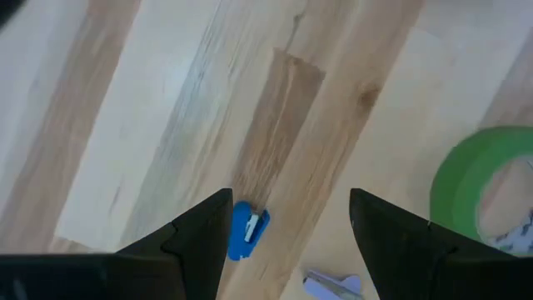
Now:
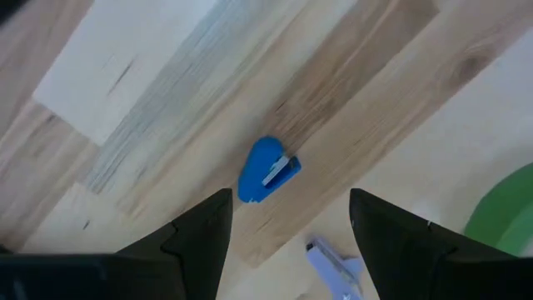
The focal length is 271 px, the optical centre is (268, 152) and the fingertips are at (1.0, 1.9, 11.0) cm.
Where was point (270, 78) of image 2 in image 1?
[224, 160]
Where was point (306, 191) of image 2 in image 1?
[285, 234]
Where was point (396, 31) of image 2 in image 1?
[301, 96]
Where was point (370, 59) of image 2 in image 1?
[291, 121]
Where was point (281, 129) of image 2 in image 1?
[246, 193]
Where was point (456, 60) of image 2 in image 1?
[355, 97]
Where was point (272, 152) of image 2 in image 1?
[245, 214]
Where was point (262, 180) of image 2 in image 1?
[244, 238]
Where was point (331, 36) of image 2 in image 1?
[256, 116]
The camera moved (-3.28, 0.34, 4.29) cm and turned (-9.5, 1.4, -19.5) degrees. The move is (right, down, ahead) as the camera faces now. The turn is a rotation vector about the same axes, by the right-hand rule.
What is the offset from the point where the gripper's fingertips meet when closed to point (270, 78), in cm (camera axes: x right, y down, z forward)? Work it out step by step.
In image 1: (224, 160)
Lens distortion: small
Corrected for the turn = (224, 160) rotated by (9.5, -1.4, 19.5) degrees = (224, 99)
Disparity in x = 224 − 270 = -46 px
Pixels from centre = 224 − 268 = -44 px
Depth = (focal length × move right − pixels from centre × move ahead) / disparity = (271 × (-3.28) − (-44) × 4.29) / (-46) = (-888.88 − (-188.76)) / (-46) = -700.12 / (-46) = 15.2 cm
Right of the camera = (x − centre x) × depth / focal length = (270 − 268) × 15.2 / 271 = 0.1 cm
Down from the camera = (y − centre y) × depth / focal length = (78 − 152) × 15.2 / 271 = -4.2 cm
From the fingertips = (right, down, depth) − fingertips = (0.1, -4.2, 15.2) − (1.0, 1.9, 11.0) = (-0.9, -6.1, 4.2) cm
Would the fingertips close on that exact spot? no
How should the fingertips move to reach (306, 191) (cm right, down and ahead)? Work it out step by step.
In image 1: (285, 234)
Lens distortion: small
Corrected for the turn = (285, 234) rotated by (9.5, -1.4, 19.5) degrees = (258, 188)
Disparity in x = 258 − 306 = -48 px
Pixels from centre = 258 − 268 = -10 px
Depth = (focal length × move right − pixels from centre × move ahead) / disparity = (271 × (-3.28) − (-10) × 4.29) / (-48) = (-888.88 − (-42.9)) / (-48) = -845.98 / (-48) = 17.6 cm
Right of the camera = (x − centre x) × depth / focal length = (306 − 268) × 17.6 / 271 = 2.5 cm
Down from the camera = (y − centre y) × depth / focal length = (191 − 152) × 17.6 / 271 = 2.5 cm
From the fingertips = (right, down, depth) − fingertips = (2.5, 2.5, 17.6) − (1.0, 1.9, 11.0) = (1.5, 0.6, 6.6) cm
Would the fingertips close on that exact spot? no
